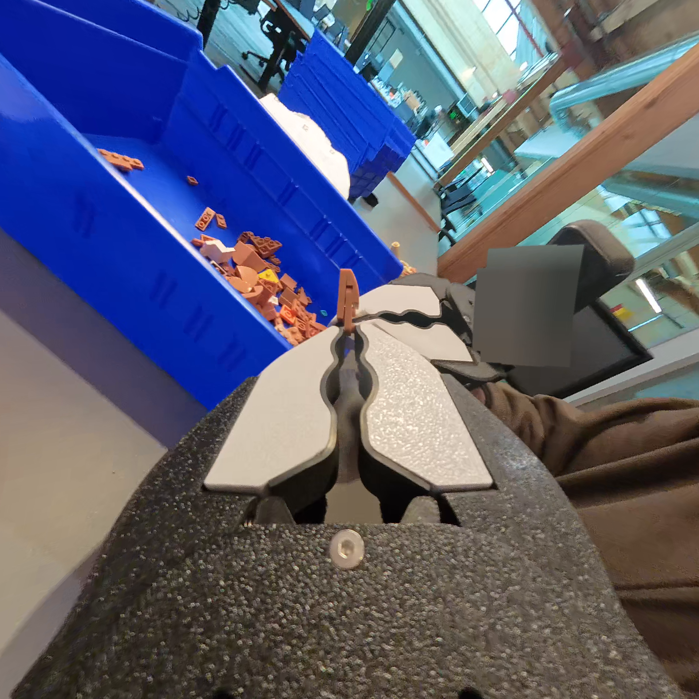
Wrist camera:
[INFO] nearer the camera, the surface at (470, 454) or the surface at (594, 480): surface at (470, 454)
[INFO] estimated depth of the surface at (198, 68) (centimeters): 26.9
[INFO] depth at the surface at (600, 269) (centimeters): 16.2
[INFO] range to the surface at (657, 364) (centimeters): 173.2
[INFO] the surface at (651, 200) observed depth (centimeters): 345.8
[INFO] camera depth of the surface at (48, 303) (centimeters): 16.7
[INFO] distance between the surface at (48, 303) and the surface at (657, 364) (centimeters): 253.3
